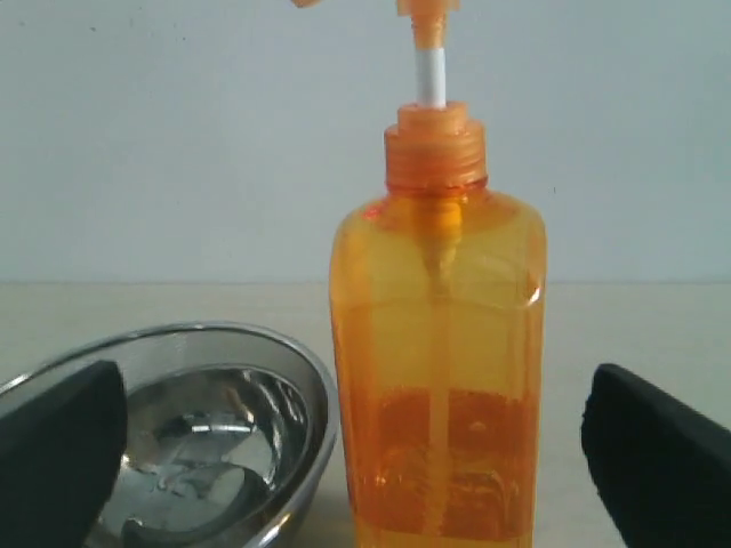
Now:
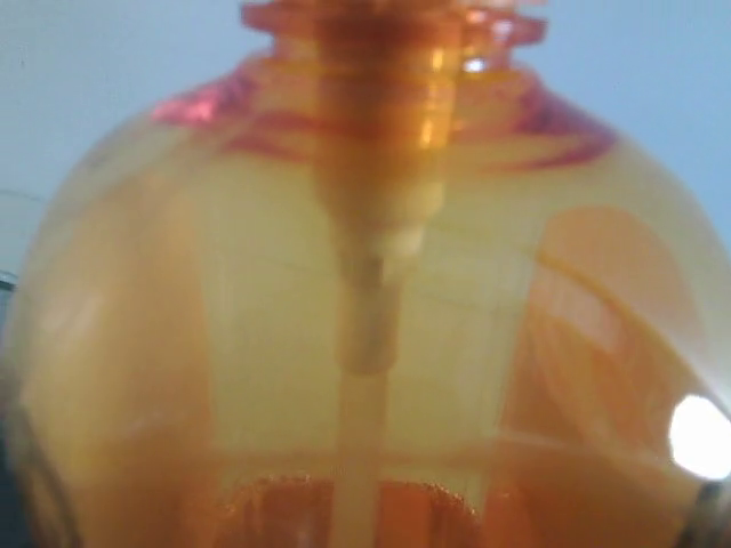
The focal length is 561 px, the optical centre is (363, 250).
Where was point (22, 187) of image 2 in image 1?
[192, 278]
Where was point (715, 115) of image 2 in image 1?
[685, 97]
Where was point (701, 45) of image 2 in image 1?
[656, 50]
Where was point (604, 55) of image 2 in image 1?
[584, 77]
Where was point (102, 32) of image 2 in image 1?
[227, 158]
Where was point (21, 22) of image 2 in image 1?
[173, 166]
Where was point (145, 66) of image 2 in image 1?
[260, 173]
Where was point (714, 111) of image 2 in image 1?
[683, 94]
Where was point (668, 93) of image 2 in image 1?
[642, 90]
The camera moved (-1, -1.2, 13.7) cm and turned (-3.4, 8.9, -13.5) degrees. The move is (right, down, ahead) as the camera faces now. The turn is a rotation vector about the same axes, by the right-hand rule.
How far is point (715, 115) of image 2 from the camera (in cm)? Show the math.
Same point in image 1: (685, 97)
Lens distortion: small
With the camera's turn undone = (685, 97) rotated by (3.4, -8.9, 13.5) degrees = (610, 139)
Shift in x = 610 - 715 = -105 px
Pixels from centre = 610 - 363 = 247 px
Depth = (focal length × move right - pixels from centre × move ahead) / shift = (561 × (-1) - 247 × 13.7) / (-105) = (-561 - 3383.9) / (-105) = -3944.9 / (-105) = 37.6 cm
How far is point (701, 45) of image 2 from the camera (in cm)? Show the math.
Same point in image 1: (656, 50)
Lens distortion: small
With the camera's turn undone = (656, 50) rotated by (3.4, -8.9, 13.5) degrees = (597, 89)
Shift in x = 597 - 701 = -104 px
Pixels from centre = 597 - 363 = 234 px
Depth = (focal length × move right - pixels from centre × move ahead) / shift = (561 × (-1) - 234 × 13.7) / (-104) = (-561 - 3205.8) / (-104) = -3766.8 / (-104) = 36.2 cm
